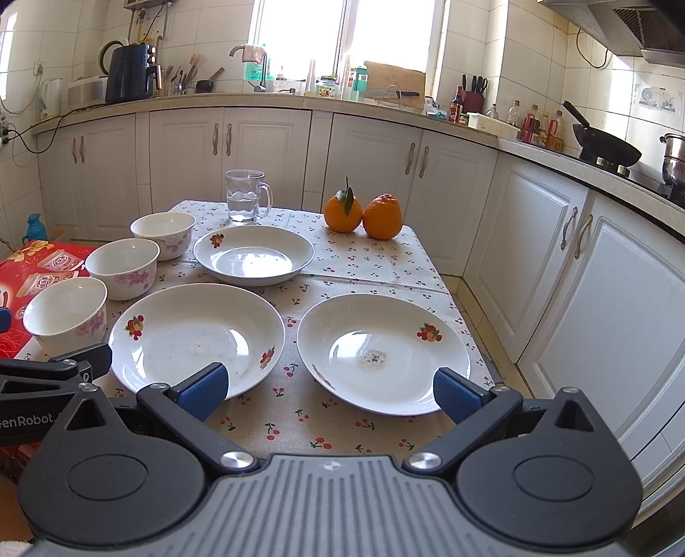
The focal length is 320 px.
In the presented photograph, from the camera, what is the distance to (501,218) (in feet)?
3.898

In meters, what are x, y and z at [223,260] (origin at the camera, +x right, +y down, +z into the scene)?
(-0.167, -0.052, 0.474)

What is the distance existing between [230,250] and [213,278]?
3.39 inches

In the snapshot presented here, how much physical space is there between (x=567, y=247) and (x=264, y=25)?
186.8 centimetres

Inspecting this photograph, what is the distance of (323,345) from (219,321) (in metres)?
0.120

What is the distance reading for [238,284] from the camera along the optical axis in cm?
40.3

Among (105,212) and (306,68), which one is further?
(306,68)

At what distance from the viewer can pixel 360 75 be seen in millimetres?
1206

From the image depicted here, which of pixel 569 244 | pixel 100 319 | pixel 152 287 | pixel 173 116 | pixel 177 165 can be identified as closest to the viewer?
pixel 100 319

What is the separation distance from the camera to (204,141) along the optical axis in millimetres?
1187

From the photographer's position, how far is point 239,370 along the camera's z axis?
29.1cm

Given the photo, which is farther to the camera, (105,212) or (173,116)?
(105,212)

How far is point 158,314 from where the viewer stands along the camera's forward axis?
322 millimetres

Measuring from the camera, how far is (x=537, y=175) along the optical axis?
36.07 inches

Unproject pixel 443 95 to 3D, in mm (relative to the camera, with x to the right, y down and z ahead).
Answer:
(627, -1116, 1463)

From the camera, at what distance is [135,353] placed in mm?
274

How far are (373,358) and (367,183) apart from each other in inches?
44.07

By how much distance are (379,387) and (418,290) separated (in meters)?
0.226

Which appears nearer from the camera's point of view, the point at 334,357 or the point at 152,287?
the point at 334,357

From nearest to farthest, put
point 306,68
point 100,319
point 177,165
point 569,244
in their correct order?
point 100,319, point 569,244, point 177,165, point 306,68

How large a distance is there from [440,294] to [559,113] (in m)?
1.608

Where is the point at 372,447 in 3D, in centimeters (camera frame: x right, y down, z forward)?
(3.4, 12.7, 24.3)

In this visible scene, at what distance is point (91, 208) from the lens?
131.0cm
